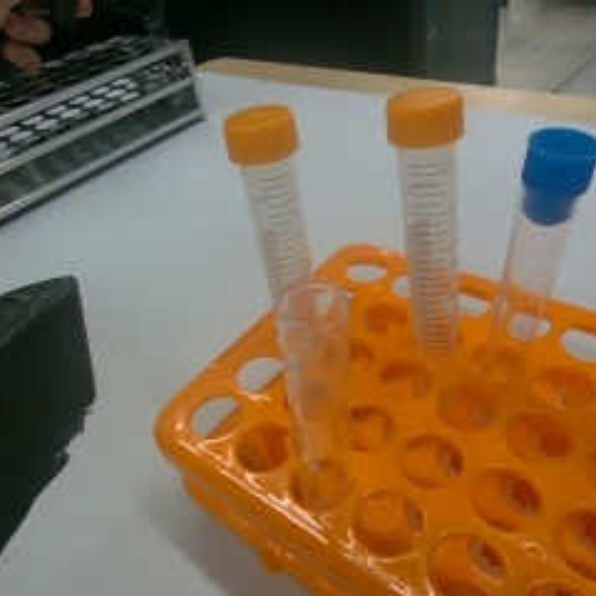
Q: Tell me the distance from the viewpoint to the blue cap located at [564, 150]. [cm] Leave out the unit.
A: 12.6
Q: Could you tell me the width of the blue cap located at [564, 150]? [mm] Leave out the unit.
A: 15
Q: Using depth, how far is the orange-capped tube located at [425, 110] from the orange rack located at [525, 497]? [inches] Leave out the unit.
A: 4.2
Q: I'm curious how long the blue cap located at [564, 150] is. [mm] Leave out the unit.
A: 23
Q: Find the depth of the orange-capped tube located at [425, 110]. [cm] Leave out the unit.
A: 14.1
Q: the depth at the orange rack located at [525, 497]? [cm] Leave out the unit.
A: 14.7
